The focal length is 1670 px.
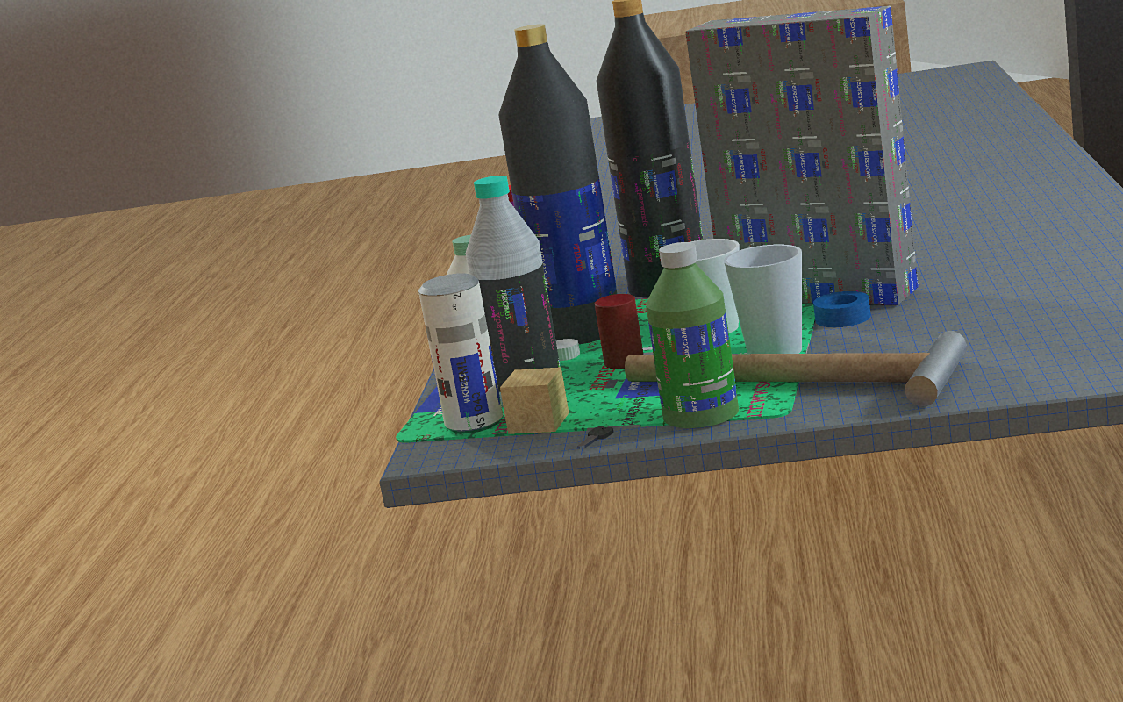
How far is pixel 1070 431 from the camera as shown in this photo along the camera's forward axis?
9.581ft

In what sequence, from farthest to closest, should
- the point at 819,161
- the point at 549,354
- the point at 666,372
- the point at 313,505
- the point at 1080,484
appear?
the point at 313,505, the point at 1080,484, the point at 819,161, the point at 549,354, the point at 666,372

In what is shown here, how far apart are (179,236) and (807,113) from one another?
4383 millimetres

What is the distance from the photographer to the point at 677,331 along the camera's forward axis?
4.493 ft

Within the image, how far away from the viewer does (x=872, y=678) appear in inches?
88.30

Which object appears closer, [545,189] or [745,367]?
[745,367]

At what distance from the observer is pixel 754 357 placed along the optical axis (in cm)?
146.5

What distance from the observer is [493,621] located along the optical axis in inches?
101.63

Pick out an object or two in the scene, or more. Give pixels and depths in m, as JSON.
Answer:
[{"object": "key", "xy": [596, 435], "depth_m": 1.413}, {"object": "hammer", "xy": [840, 368], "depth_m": 1.426}]

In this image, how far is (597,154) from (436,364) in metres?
1.152

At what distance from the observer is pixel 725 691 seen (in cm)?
227.2

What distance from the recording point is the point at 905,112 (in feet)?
8.152

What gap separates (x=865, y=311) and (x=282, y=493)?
1.874m

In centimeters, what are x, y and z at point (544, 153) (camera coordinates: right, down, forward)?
(-1.6, -19.0, 160.3)

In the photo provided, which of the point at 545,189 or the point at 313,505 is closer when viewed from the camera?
the point at 545,189

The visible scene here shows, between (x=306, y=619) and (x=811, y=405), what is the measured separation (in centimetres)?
148.1

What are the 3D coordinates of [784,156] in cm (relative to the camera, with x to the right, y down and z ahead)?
(21.8, -18.9, 162.5)

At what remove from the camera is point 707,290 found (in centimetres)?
137.3
